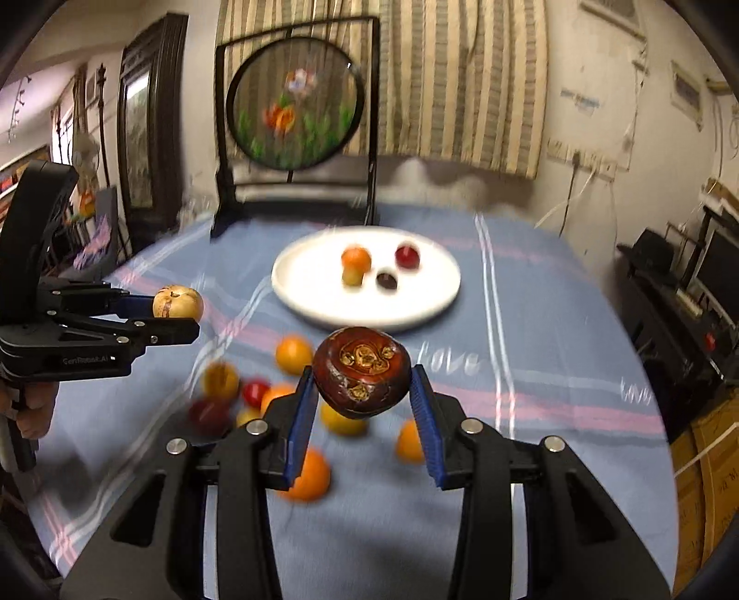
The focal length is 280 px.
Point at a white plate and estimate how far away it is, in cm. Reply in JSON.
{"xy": [306, 272], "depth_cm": 41.5}
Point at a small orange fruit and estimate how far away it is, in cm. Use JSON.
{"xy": [311, 486], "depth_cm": 15.7}
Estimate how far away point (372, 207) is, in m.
0.51
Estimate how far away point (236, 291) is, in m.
0.38
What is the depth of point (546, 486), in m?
0.05
